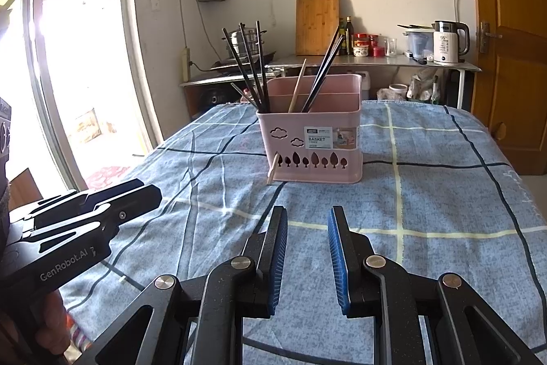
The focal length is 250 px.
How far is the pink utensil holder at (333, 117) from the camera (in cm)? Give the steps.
Physical span ≈ 13.9 cm
Edges: (261, 130), (358, 128)
Apparent span = √((358 - 261)² + (130 - 128)²) = 97 px
Depth = focal length × physical span / apparent span = 250 × 13.9 / 97 = 35.8 cm
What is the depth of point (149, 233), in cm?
29.2
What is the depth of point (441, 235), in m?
0.25
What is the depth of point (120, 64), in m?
1.22
